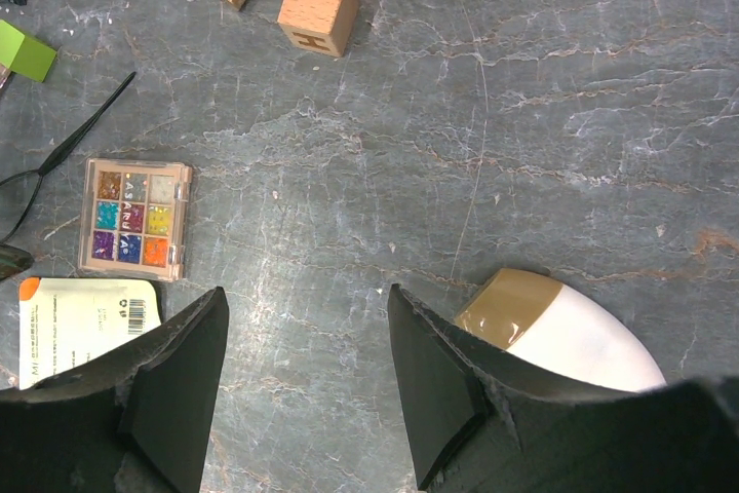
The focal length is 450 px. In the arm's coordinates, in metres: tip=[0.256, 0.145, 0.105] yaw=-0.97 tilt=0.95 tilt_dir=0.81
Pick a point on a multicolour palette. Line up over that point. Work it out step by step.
Multicolour palette: at (137, 190)
Going straight down, the gripper lands at: (358, 283)
Error right in the picture: about -0.139 m
Error up in the picture: about 0.056 m
Picture right, in the arm's axes = (cos(yaw), sin(yaw)) = (cos(-0.97), sin(-0.97)) = (0.565, -0.825)
Picture up, in the arm's axes = (-sin(yaw), cos(yaw)) = (0.825, 0.565)
Move = error right * picture right + error up * picture up = -0.139 * (0.565, -0.825) + 0.056 * (0.825, 0.565) = (-0.032, 0.146) m
Target = tip + move = (0.256, 0.145) + (-0.032, 0.146) = (0.224, 0.291) m
Length of the move = sqrt((-0.032)^2 + 0.146^2) = 0.149 m
Lined up before moving (within 0.02 m)? 0.149 >= 0.02, so no
